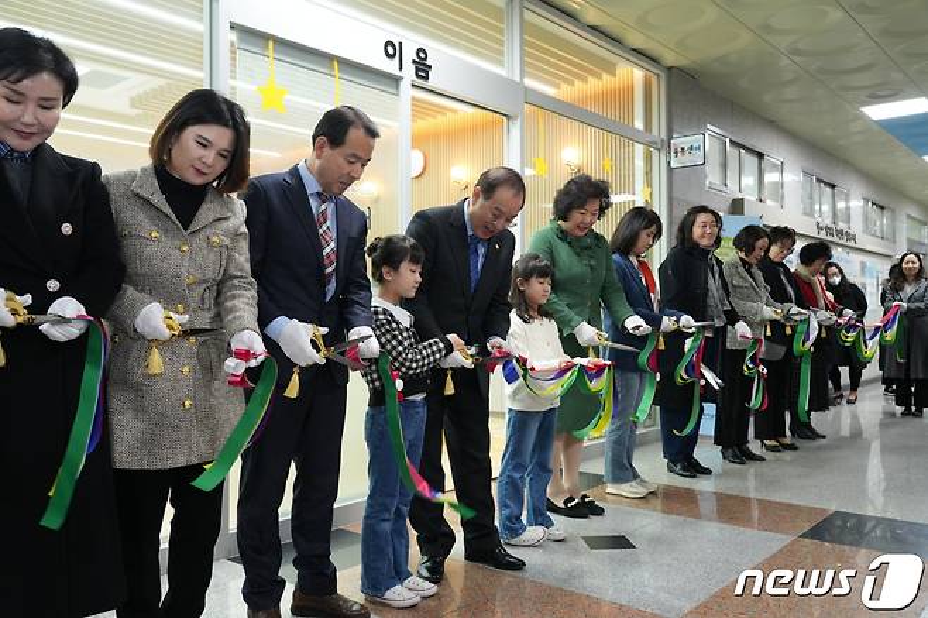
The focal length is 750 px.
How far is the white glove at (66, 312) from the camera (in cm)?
149.9
